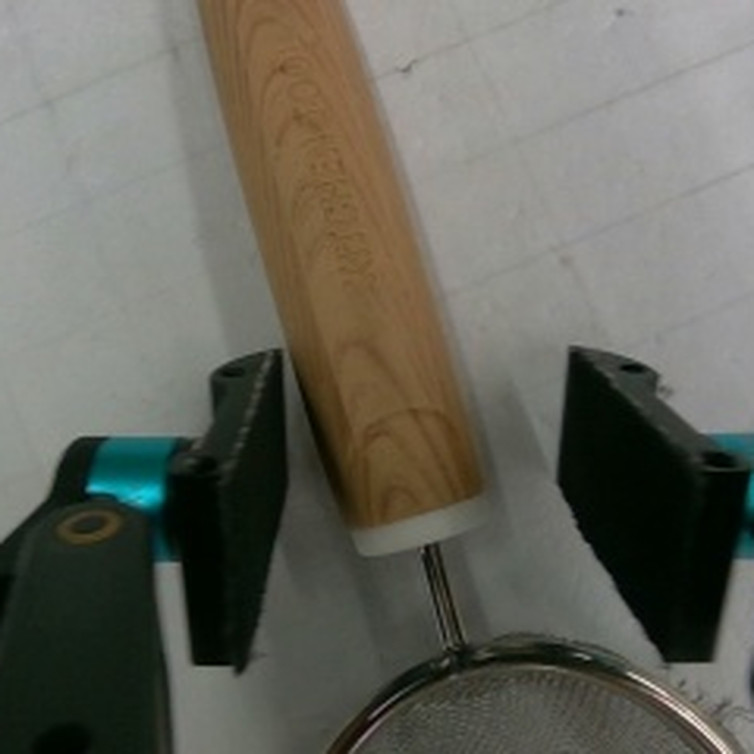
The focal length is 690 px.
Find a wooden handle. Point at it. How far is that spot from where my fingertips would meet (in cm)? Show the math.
Where the fingertips would meet: pixel (408, 416), depth ≈ 11.2 cm
Wooden handle: pixel (353, 293), depth ≈ 9.2 cm
Forward = object depth − fingertip depth = 9.2 − 11.2 = -2.0 cm
Right of the fingertips ≈ -0.9 cm
Down from the fingertips ≈ -1.8 cm
Straight-line distance = √(forward² + right² + down²) = √((-2.0)² + (-0.9)² + (-1.8)²) = 2.8 cm
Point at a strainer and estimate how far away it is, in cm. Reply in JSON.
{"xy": [529, 692], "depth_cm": 8.7}
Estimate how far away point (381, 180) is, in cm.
9.6
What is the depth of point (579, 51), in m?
0.113
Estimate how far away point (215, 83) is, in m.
0.106
